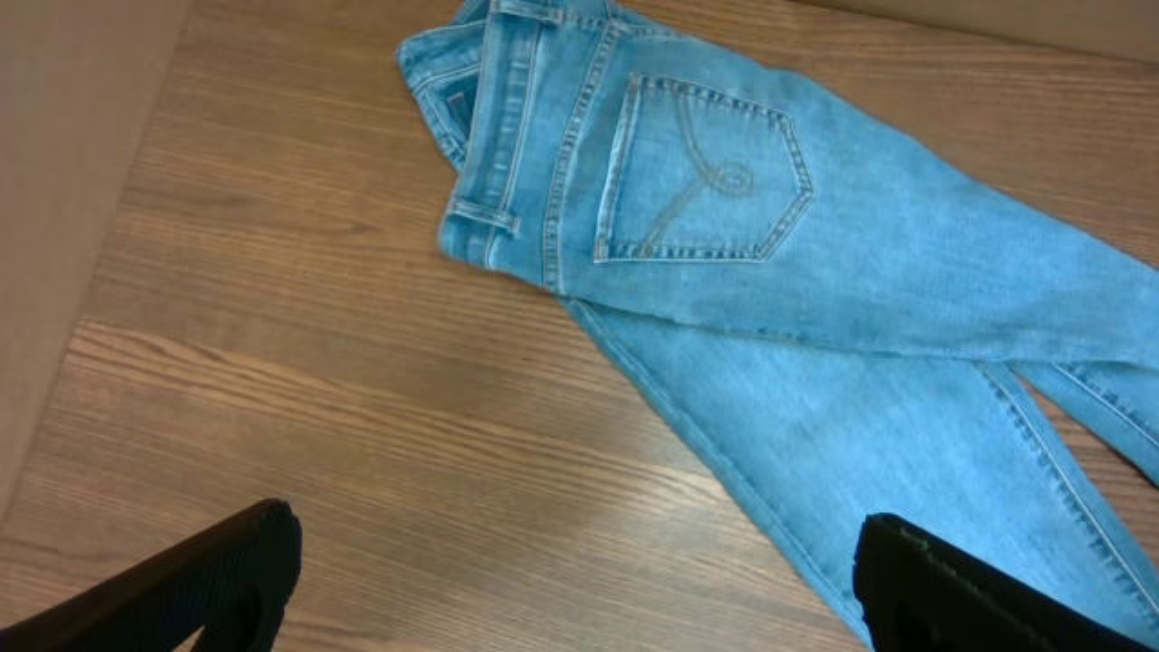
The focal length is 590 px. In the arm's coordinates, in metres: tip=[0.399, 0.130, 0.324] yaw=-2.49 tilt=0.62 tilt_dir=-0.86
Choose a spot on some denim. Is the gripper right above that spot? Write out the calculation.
Denim: pixel (823, 292)
Going straight down, the gripper lands at: (598, 451)
Error right in the image ≈ 0.156 m
Error up in the image ≈ 0.112 m
Image right, in the arm's axes = (cos(yaw), sin(yaw)) = (cos(-2.49), sin(-2.49)) = (-0.795, -0.606)
Image up, in the arm's axes = (-sin(yaw), cos(yaw)) = (0.606, -0.795)
Move = error right × image right + error up × image up = 0.156 × (-0.795, -0.606) + 0.112 × (0.606, -0.795) = (-0.056, -0.184) m
Target = tip + move = (0.399, 0.130) + (-0.056, -0.184) = (0.343, -0.054) m
Distance to move = √((-0.056)² + (-0.184)²) = 0.192 m
Lined up (within 0.02 m)? 0.192 ≥ 0.02, so no
